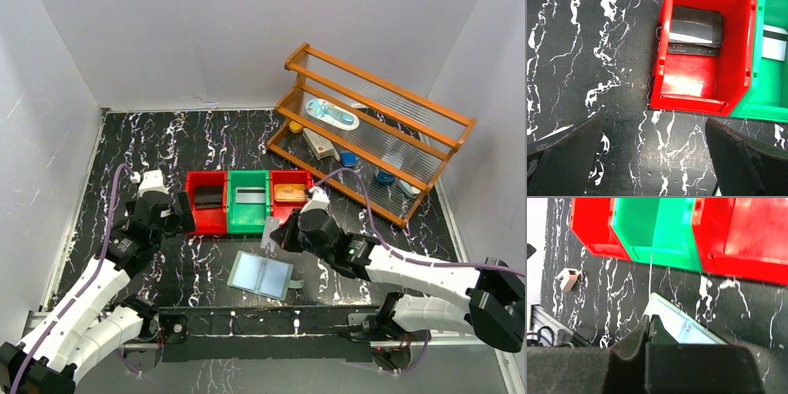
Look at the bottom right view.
**How wide is the small pinkish-white clip at (568,277) where the fingers would close on it? (in centimeters) Answer in JSON.**
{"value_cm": 5.9}

**distance from camera to the small pinkish-white clip at (568,277)? (in centimeters) Answer in JSON.**
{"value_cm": 42.8}

